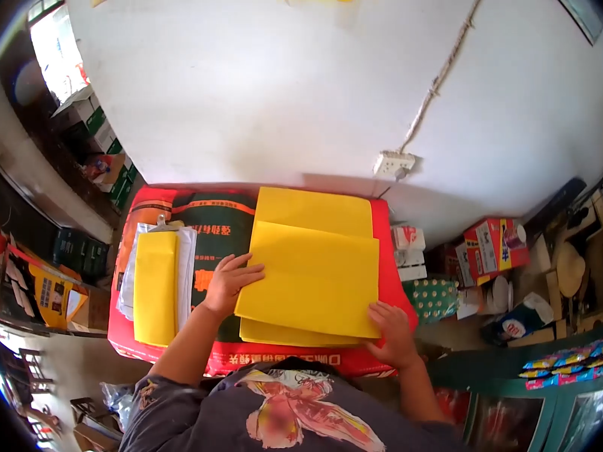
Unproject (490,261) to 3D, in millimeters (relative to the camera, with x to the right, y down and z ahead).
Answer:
(1068, 210, 988)

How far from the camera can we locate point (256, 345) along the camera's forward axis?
0.542m

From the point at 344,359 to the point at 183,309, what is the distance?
460mm

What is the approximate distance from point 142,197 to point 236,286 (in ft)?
1.669

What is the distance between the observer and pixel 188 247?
0.607 m

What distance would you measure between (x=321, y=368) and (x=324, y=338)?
0.309 ft

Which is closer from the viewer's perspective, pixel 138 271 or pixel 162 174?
pixel 138 271

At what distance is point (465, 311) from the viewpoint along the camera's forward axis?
1320mm

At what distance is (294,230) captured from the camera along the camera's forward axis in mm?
577

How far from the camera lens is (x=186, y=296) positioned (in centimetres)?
56.7

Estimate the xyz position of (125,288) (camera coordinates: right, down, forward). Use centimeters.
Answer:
(-52.9, 18.9, 53.1)

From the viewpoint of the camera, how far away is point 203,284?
23.14 inches

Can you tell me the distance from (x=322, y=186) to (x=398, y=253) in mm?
457

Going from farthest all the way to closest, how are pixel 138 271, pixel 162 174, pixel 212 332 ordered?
pixel 162 174 → pixel 138 271 → pixel 212 332

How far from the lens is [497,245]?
3.183 feet

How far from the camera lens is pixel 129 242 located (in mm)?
598

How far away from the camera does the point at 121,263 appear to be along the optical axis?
0.579 meters

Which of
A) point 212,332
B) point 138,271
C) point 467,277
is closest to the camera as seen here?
point 212,332

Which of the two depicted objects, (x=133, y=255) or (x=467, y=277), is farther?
(x=467, y=277)

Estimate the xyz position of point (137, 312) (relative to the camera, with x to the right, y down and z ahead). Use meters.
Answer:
(-0.452, 0.239, 0.489)

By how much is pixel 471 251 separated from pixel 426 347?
31.34 inches

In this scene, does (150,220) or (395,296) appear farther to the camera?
(150,220)

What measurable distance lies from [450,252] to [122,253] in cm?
176.0
